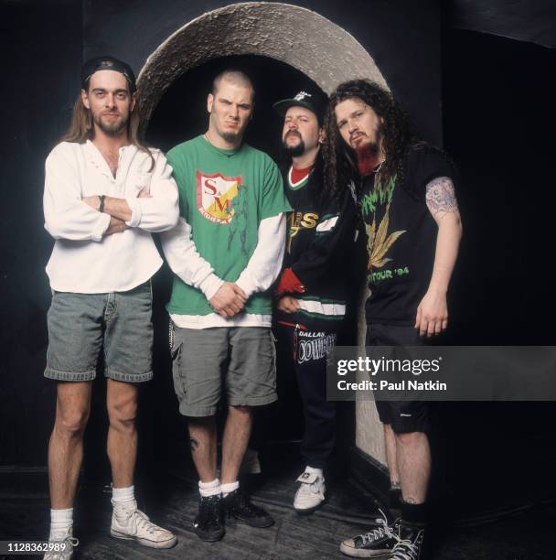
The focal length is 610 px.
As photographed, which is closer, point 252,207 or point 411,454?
point 411,454

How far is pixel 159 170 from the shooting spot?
8.06ft

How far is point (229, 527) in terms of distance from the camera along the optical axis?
2656mm

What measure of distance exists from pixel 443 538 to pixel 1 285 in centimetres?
240

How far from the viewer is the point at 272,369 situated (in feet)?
8.79

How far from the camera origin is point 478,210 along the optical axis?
411cm

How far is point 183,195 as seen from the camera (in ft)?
8.40

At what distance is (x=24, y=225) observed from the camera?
9.94ft

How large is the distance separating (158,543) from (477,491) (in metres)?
1.58

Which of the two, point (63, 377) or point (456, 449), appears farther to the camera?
point (456, 449)

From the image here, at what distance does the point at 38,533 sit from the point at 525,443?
289cm

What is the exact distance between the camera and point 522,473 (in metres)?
3.30

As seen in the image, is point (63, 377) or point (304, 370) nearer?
point (63, 377)

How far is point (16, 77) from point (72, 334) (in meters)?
1.54

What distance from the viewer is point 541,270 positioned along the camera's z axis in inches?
168

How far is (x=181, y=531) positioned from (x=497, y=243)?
280cm

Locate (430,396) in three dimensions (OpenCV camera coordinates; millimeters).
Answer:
(564, 432, 2246)

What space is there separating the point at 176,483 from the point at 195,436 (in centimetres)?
68

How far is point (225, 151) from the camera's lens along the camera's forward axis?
2625 millimetres

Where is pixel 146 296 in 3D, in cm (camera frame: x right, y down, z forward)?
(-53, 6, 243)

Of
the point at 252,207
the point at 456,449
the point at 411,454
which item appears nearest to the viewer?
the point at 411,454

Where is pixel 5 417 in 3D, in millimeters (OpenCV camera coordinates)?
(-1377, 694, 3059)

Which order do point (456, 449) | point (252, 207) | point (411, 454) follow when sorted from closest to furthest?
point (411, 454)
point (252, 207)
point (456, 449)
